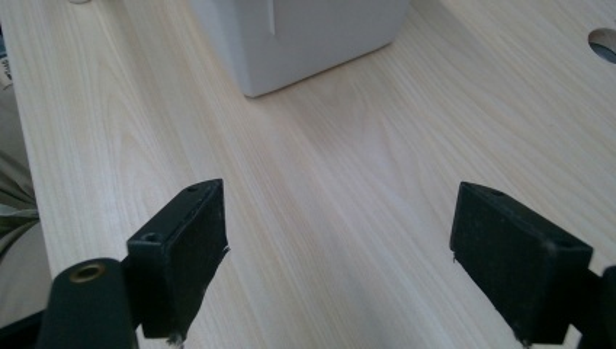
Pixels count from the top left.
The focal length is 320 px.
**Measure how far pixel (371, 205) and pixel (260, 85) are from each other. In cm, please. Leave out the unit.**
12.6

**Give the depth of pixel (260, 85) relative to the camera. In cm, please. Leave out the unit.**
24.9

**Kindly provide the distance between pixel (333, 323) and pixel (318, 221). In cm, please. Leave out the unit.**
6.7

